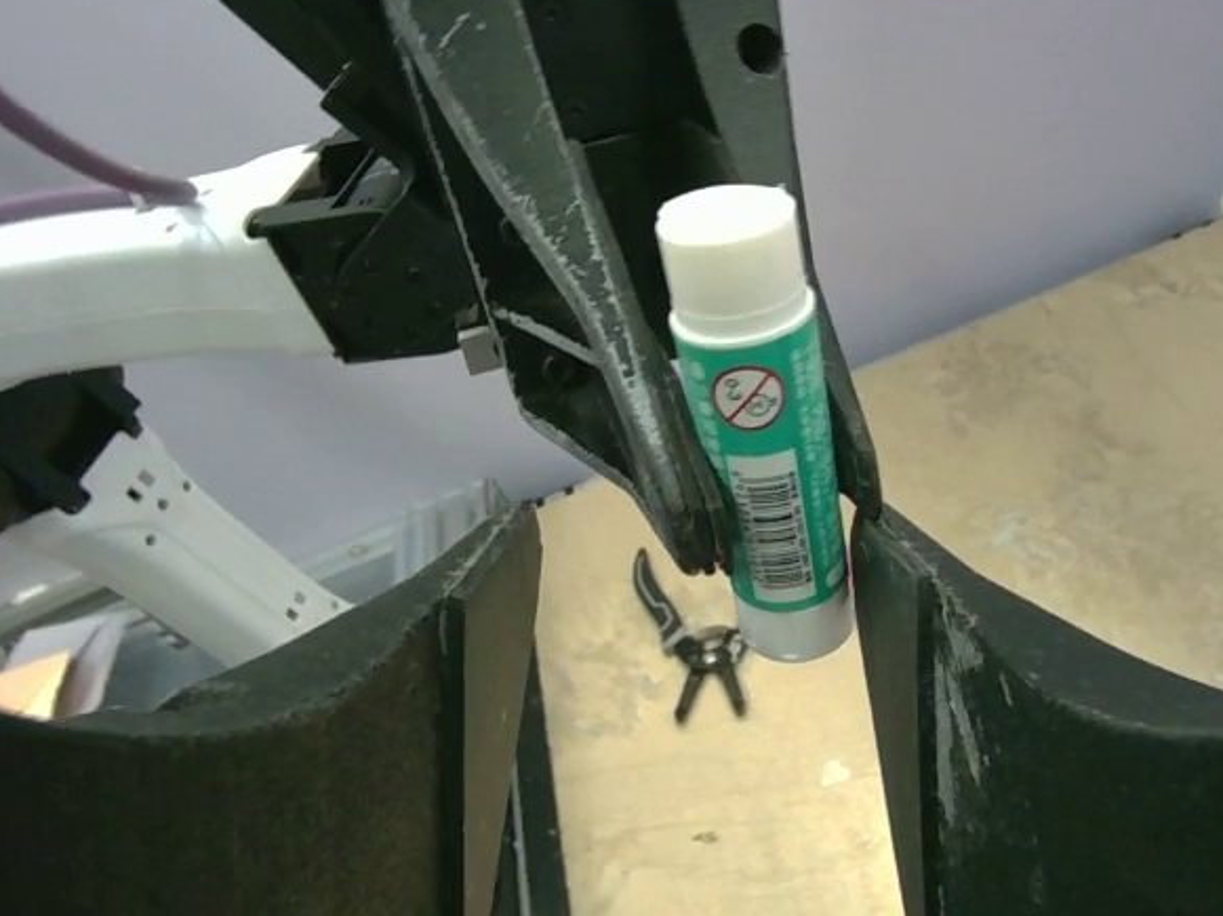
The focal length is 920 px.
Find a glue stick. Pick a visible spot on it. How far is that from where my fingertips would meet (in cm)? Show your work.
Where the fingertips would meet: pixel (693, 585), depth ~ 14.8 cm
Glue stick: pixel (729, 226), depth ~ 11.2 cm
Ahead = object depth - fingertip depth = 11.2 - 14.8 = -3.6 cm
Right of the fingertips ~ 0.5 cm
Down from the fingertips ~ -5.0 cm
Total distance = sqrt(ahead**2 + right**2 + down**2) = sqrt((-3.6)**2 + 0.5**2 + (-5.0)**2) = 6.2 cm
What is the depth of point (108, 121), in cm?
59.6
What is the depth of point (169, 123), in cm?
60.5
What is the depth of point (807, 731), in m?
0.588
